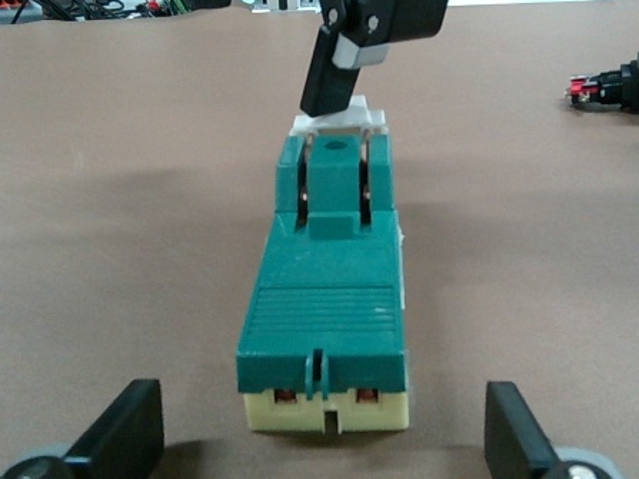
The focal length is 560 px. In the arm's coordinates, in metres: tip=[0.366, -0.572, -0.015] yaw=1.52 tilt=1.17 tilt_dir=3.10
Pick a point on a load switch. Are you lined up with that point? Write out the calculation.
Load switch: at (323, 298)
Where the gripper would land if it went straight down: (322, 413)
Gap right in the image ≈ 0.002 m
Gap up in the image ≈ 0.009 m
Image right, in the arm's axes = (cos(yaw), sin(yaw)) = (cos(1.52), sin(1.52)) = (0.051, 0.999)
Image up, in the arm's axes = (-sin(yaw), cos(yaw)) = (-0.999, 0.051)
Move = gap right × image right + gap up × image up = 0.002 × (0.051, 0.999) + 0.009 × (-0.999, 0.051) = (-0.009, 0.002) m
Goal = tip + move = (0.366, -0.572) + (-0.009, 0.002) = (0.357, -0.570) m
Distance to move = √((-0.009)² + 0.002²) = 0.009 m
Lined up (within 0.02 m)? 0.009 < 0.02, so yes
